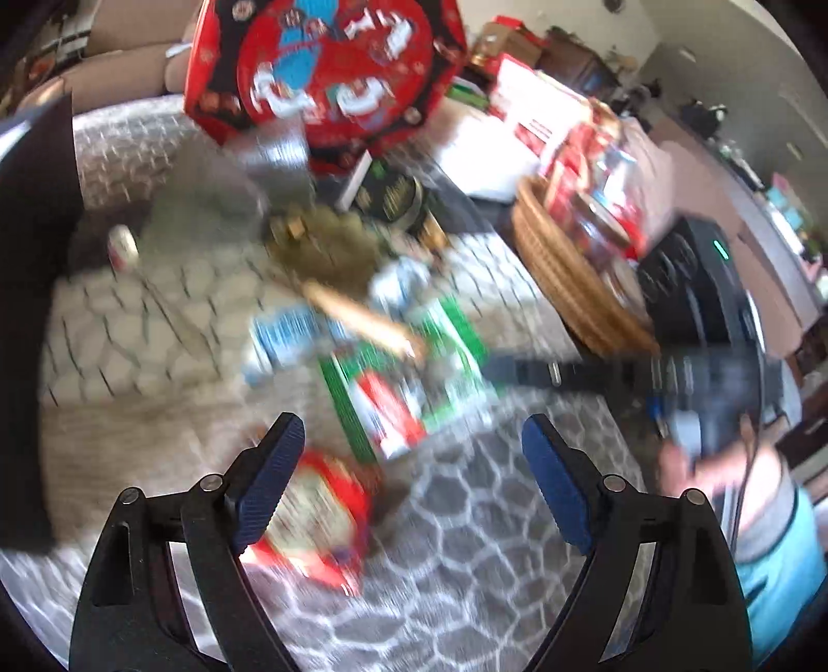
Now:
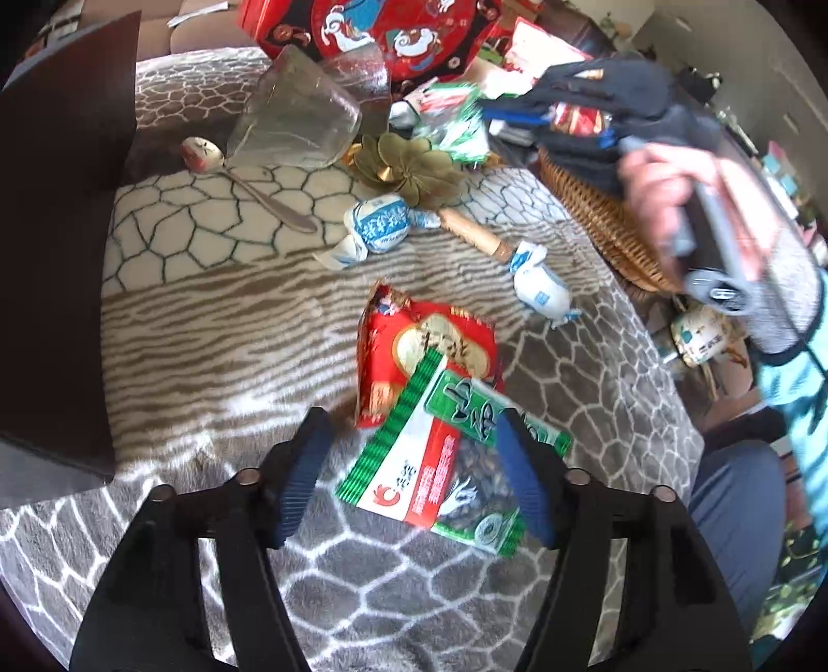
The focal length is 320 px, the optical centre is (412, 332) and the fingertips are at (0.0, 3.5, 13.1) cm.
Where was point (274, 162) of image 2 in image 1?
[187, 262]
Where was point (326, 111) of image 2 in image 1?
[233, 204]
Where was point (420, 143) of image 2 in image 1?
[348, 228]
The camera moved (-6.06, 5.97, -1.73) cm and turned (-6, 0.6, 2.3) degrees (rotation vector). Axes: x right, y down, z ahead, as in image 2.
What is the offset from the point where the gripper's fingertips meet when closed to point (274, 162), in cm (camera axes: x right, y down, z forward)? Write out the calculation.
In image 1: (187, 262)
Lens distortion: too large to triangulate
Depth by eye ~ 17.2 cm
Right of the camera ~ -8.9 cm
Down from the camera ~ -11.0 cm
From the fingertips = (right, down, depth) - fingertips = (-8.9, -11.0, 17.2) - (0.0, 3.5, 13.1) = (-8.9, -14.5, 4.1) cm
Between the fingers? no
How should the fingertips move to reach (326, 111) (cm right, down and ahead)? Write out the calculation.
In image 1: (233, 204)
Lens distortion: too large to triangulate
Depth by eye ~ 15.9 cm
Right of the camera ~ -5.3 cm
Down from the camera ~ -13.8 cm
From the fingertips = (right, down, depth) - fingertips = (-5.3, -13.8, 15.9) - (0.0, 3.5, 13.1) = (-5.3, -17.3, 2.8) cm
Between the fingers? no
